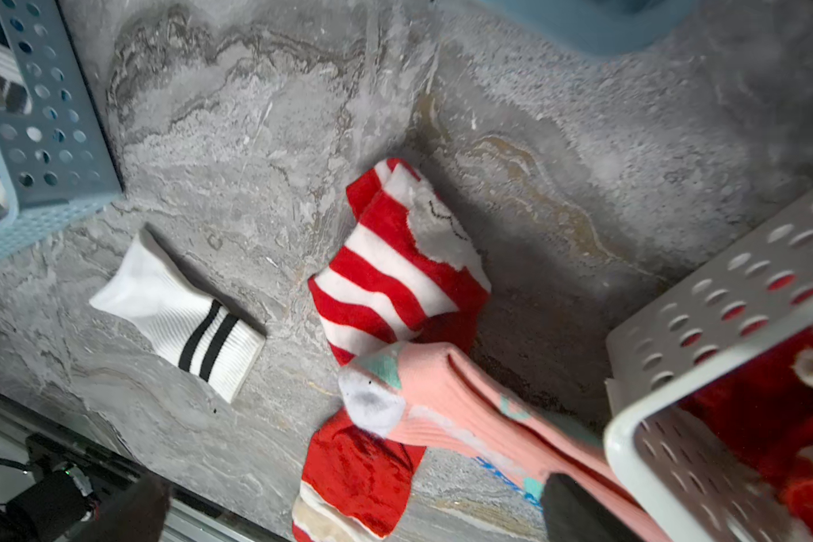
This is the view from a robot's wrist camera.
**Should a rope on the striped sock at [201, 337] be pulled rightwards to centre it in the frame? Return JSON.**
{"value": "yes"}

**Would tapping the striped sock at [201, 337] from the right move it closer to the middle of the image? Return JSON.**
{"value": "no"}

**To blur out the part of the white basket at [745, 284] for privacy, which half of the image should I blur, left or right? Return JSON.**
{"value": "right"}

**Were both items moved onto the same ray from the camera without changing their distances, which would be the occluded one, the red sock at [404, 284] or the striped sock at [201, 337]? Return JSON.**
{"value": "the striped sock"}

